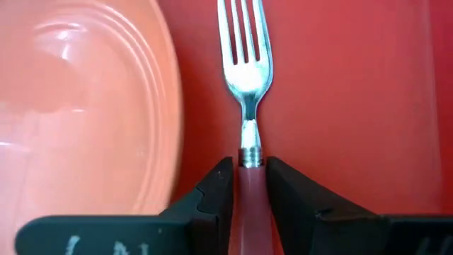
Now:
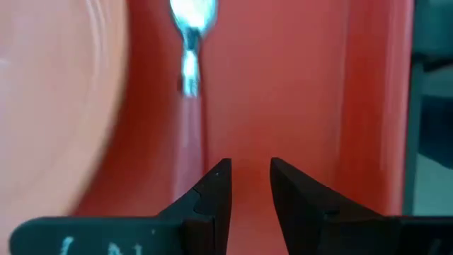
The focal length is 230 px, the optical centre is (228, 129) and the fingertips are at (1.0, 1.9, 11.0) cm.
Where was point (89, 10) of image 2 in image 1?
[143, 76]
